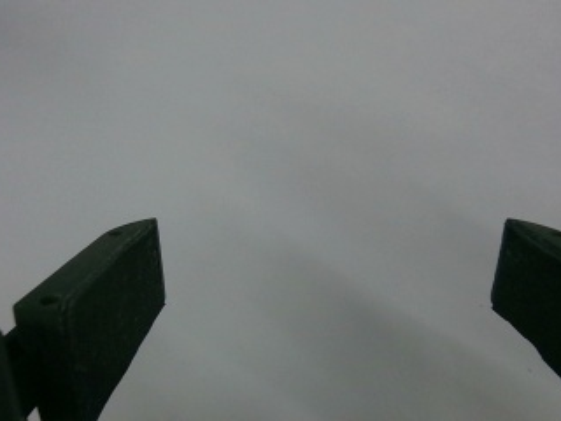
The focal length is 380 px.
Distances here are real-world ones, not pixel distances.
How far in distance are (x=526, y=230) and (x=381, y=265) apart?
6.5 cm

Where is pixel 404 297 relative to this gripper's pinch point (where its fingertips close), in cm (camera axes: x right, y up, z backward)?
(3.2, -2.5, -2.6)

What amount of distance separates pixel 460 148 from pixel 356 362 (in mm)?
109

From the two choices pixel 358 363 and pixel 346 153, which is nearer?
pixel 358 363

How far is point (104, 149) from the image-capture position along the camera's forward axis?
171 millimetres

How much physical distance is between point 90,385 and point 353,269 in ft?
0.32

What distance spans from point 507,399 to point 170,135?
166mm

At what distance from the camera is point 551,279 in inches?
2.98

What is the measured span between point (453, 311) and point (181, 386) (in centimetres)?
9.7

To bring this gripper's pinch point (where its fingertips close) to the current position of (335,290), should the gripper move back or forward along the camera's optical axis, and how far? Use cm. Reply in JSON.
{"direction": "forward", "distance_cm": 2.7}

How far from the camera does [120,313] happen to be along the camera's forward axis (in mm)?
76

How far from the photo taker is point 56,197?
15.9cm

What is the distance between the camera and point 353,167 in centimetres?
16.7

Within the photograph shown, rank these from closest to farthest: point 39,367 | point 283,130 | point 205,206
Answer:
point 39,367, point 205,206, point 283,130

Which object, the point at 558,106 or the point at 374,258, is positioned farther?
the point at 558,106

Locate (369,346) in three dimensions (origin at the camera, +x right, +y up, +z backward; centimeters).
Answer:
(3.0, -4.6, -12.9)

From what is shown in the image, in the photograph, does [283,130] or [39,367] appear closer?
[39,367]

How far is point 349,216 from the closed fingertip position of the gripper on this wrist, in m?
0.05

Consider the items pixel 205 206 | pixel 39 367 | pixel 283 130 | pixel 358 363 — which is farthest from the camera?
pixel 283 130

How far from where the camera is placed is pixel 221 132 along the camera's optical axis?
177 millimetres

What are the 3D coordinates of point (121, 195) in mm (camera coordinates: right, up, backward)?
(-65, 6, -159)

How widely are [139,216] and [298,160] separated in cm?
7.1

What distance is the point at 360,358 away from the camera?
5.00 inches

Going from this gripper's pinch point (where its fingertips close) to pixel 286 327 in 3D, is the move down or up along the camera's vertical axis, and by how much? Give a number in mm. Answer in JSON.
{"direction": "down", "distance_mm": 34}

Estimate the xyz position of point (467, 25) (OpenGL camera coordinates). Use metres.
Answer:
(0.111, 0.110, -0.220)

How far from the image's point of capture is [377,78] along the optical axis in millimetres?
197

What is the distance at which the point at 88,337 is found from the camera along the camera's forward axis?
0.07 metres
